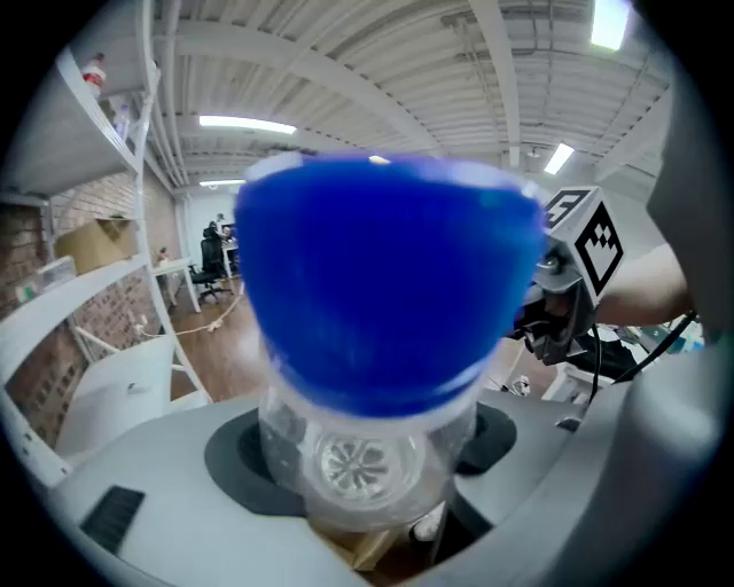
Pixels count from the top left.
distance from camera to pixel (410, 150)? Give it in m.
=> Roughly 3.142 m.
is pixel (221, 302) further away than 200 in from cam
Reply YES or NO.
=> NO.
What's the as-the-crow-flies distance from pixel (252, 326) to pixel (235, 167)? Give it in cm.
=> Roughly 381.8 cm.
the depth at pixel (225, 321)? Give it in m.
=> Roughly 1.733 m.
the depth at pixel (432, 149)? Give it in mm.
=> Roughly 2640 mm.
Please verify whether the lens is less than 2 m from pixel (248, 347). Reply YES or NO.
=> YES.
